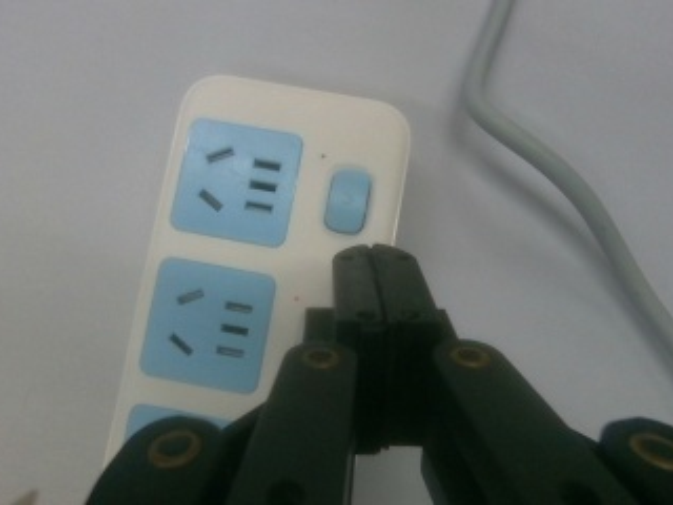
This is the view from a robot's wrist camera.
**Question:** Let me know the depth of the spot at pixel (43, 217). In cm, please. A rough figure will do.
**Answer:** I'd say 16 centimetres.

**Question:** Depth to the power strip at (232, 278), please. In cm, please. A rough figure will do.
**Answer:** It's roughly 13 centimetres from the lens.

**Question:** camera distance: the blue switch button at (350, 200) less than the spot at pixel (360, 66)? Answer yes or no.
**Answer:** yes

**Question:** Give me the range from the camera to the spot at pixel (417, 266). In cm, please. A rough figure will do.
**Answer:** It's roughly 10 centimetres from the lens.

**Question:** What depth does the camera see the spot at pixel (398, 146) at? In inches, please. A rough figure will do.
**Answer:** 5 inches.

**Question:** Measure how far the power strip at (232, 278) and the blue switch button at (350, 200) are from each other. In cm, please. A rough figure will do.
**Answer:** I get 4 centimetres.

